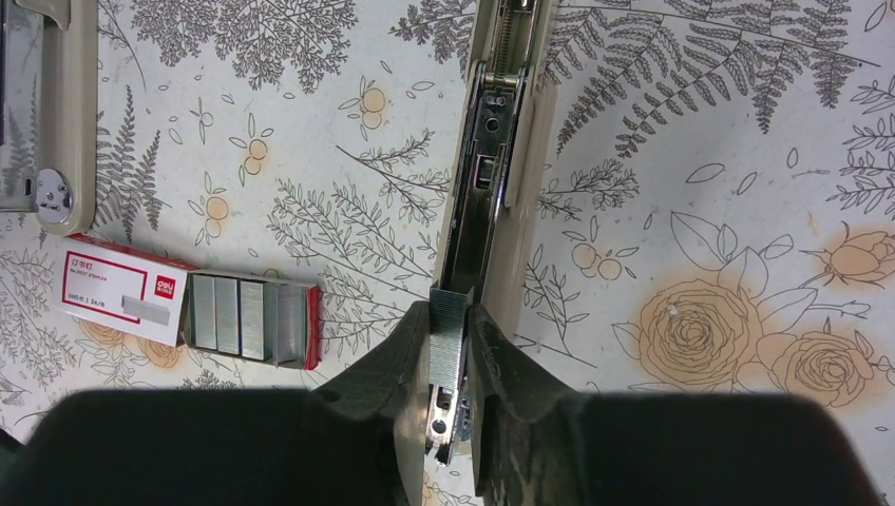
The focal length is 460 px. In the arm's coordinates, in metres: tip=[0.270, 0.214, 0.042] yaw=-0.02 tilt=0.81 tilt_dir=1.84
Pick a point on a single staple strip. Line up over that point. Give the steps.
Single staple strip: at (449, 348)
Spot straight below the gripper: (449, 314)
Gap right in the picture ~ -0.001 m
Gap up in the picture ~ -0.012 m
Picture right, in the arm's axes = (cos(yaw), sin(yaw)) = (cos(-0.02), sin(-0.02)) = (1.000, -0.020)
Picture up, in the arm's axes = (-sin(yaw), cos(yaw)) = (0.020, 1.000)
Move = gap right * picture right + gap up * picture up = -0.001 * (1.000, -0.020) + (-0.012) * (0.020, 1.000) = (-0.001, -0.012) m
Target = tip + move = (0.270, 0.214) + (-0.001, -0.012) = (0.269, 0.202) m
Distance to move = sqrt((-0.001)**2 + (-0.012)**2) = 0.012 m
Already lined up (within 0.02 m)? 0.012 < 0.02, so yes
